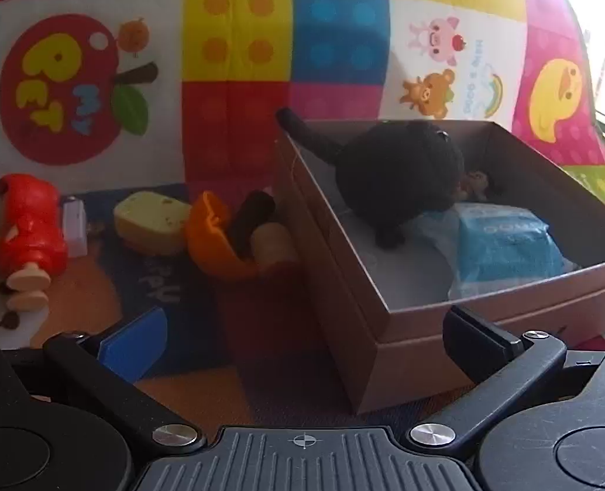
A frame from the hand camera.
[request] How far away does the spot at (407, 162) sit from the point where this was shot (centimetres)? Roughly is fine.
[reply] 29
[request] Estimate, in the real 3D scene, the distance from the spot at (109, 248) to the spot at (167, 362). Answer in centimetres. Roughly is fine.
[reply] 11
[request] From this vantage point, how far off is the spot at (109, 248) (centimetres)? Roughly is fine.
[reply] 28
[request] Which is nearer to us in this shot, the spot at (517, 202) or the spot at (199, 290)?
[reply] spot at (199, 290)
[request] Camera-to-spot at (50, 27) range (centimetres)? Roughly is fine.
[reply] 30
[request] please estimate depth for the spot at (167, 362)
Answer in centimetres. Roughly is fine.
[reply] 22
[request] Length of the straight line joining the spot at (50, 27) and the spot at (199, 290) (centimetres)? Roughly is fine.
[reply] 27
